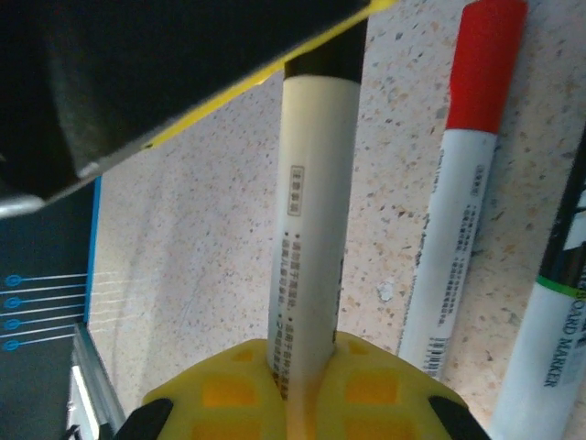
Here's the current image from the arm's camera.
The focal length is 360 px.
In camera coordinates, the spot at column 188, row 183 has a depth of 29cm.
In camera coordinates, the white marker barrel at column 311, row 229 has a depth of 7cm.
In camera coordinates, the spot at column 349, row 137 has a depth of 7cm.
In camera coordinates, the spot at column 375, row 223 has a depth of 15cm.
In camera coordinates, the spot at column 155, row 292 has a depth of 34cm.
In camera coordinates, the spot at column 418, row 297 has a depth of 12cm.
